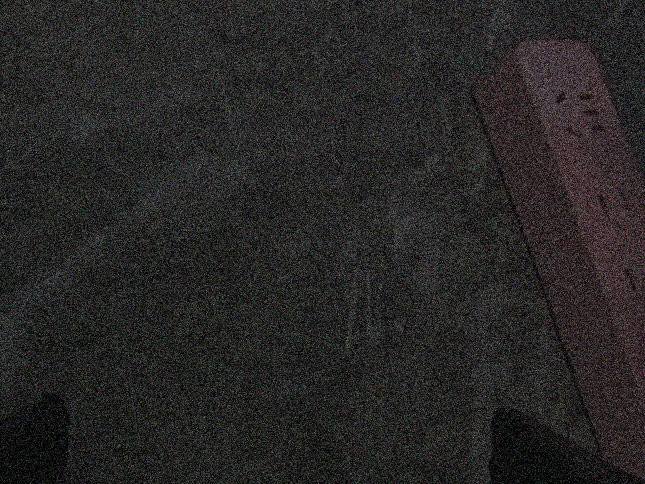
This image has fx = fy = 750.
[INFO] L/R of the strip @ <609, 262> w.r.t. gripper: Right.
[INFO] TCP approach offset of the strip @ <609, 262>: 10.2cm.
